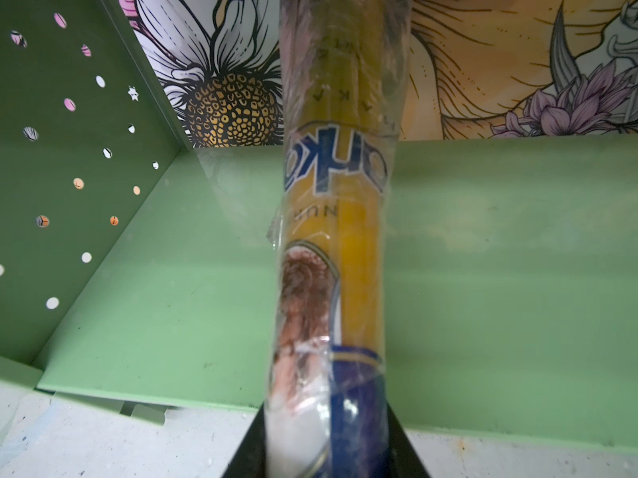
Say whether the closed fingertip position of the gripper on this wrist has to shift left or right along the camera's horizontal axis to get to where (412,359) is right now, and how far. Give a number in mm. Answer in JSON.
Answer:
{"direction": "right", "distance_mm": 42}

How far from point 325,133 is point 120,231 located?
178 mm

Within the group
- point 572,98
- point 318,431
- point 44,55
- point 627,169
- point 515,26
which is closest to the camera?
point 318,431

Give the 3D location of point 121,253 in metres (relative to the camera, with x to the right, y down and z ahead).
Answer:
(-0.131, 0.010, 0.180)

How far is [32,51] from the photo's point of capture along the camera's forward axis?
0.147m

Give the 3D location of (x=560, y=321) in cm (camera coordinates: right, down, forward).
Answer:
(11.4, 3.6, 12.2)

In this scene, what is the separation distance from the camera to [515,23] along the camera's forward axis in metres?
0.213

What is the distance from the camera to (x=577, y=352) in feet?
0.370

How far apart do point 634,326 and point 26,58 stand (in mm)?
317

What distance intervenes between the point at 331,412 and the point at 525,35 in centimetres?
29.4

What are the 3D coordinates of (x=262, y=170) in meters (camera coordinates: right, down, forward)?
(-0.046, -0.051, 0.221)

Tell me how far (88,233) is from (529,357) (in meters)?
0.248

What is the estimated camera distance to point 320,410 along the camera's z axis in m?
0.059

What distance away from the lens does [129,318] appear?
0.149m

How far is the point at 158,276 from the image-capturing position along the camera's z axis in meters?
0.165

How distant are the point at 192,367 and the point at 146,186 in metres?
0.149

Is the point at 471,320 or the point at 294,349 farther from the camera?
the point at 471,320

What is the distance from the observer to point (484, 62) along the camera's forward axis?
0.233 metres

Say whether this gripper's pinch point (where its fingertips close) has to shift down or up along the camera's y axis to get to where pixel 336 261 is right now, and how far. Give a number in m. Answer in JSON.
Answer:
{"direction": "up", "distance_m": 0.049}

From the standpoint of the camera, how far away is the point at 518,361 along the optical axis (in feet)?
0.371

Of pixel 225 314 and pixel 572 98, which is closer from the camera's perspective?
pixel 225 314

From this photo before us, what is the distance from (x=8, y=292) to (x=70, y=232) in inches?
1.58

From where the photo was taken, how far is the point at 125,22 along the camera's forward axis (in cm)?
19.3

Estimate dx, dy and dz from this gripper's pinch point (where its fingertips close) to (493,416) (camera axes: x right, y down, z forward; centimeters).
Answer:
(6.9, 1.1, 1.1)

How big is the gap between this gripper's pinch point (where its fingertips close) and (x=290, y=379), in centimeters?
3.7

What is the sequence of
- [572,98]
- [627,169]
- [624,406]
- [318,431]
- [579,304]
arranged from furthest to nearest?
[572,98]
[627,169]
[579,304]
[624,406]
[318,431]

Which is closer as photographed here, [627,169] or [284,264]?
[284,264]
